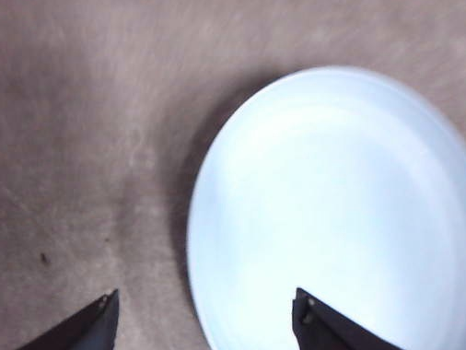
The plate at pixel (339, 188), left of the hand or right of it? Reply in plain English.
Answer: Going by the photo, right.
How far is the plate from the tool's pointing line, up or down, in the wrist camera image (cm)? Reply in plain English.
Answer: 0.2 centimetres up relative to the gripper axis.
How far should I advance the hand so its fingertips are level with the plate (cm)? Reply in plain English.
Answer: 12.3 centimetres or so.
